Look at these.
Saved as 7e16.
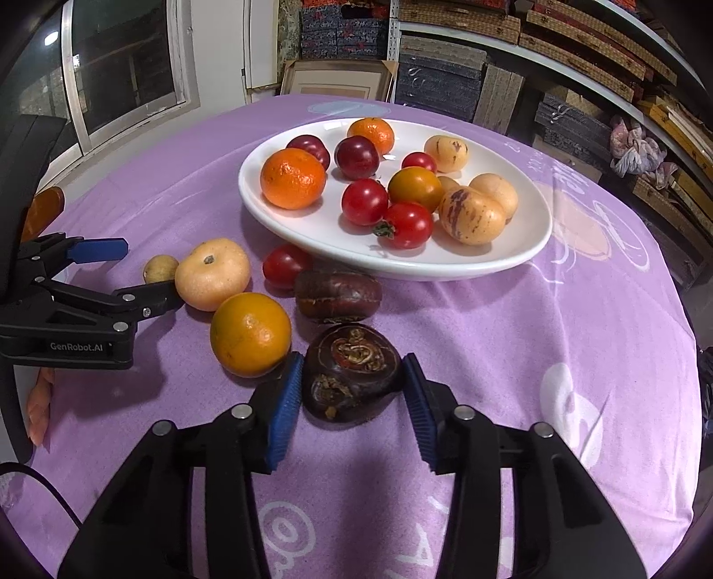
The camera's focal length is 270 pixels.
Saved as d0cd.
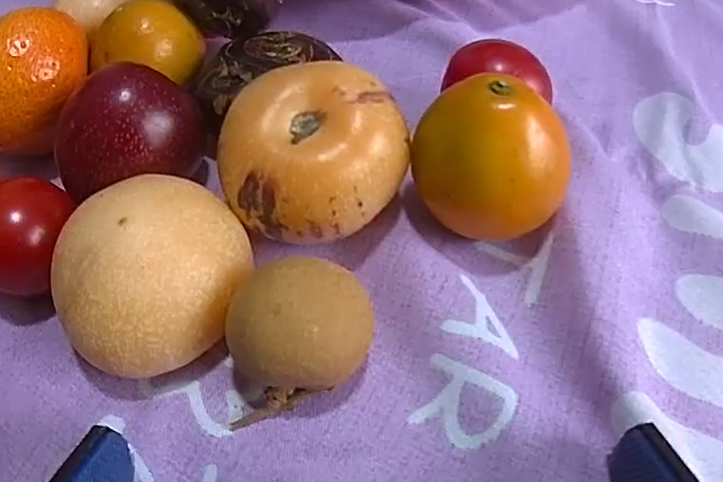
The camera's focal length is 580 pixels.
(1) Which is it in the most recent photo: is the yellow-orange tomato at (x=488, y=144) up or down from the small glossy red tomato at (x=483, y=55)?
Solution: Down
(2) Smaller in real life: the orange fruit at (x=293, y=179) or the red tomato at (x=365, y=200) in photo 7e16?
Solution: The red tomato
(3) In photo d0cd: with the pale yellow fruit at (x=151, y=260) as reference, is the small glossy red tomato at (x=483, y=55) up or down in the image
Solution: Up
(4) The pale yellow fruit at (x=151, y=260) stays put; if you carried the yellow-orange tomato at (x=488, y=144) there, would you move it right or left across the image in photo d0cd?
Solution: Left
